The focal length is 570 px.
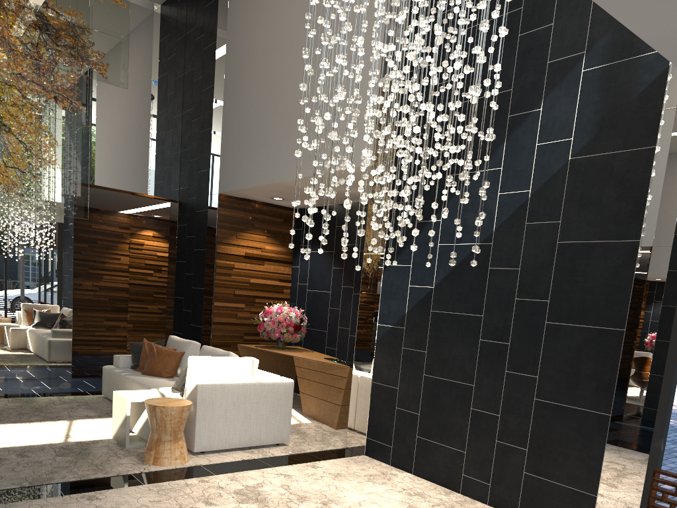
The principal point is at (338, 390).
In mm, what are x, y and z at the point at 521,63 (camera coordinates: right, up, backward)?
(1339, 2387, -4161)

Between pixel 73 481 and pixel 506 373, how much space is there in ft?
11.0

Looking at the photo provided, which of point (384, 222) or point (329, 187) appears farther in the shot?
point (384, 222)

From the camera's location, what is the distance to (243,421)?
5360 mm

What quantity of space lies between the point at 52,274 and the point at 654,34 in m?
7.72

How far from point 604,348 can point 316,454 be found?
9.23 feet

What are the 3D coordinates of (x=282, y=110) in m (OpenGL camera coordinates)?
(-0.65, 3.24, -6.60)

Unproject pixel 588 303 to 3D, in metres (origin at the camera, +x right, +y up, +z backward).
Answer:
(1.68, 0.58, -3.83)

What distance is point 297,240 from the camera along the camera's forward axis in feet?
28.5

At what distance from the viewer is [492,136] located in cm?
342

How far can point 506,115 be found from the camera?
428 centimetres

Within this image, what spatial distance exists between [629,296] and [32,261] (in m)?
7.48

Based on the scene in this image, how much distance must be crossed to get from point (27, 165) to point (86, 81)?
1.30 meters

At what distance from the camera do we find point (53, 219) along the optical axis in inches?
311

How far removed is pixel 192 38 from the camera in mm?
8378

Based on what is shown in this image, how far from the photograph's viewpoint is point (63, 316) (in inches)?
323

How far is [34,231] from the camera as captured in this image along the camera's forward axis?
7800 mm

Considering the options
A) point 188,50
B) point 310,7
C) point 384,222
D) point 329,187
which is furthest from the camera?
point 188,50

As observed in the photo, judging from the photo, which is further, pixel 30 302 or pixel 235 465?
pixel 30 302

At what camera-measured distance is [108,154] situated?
8.20 metres

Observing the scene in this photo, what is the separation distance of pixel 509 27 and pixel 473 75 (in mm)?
399

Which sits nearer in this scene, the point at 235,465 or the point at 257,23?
the point at 235,465

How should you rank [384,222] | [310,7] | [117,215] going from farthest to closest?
[117,215]
[310,7]
[384,222]
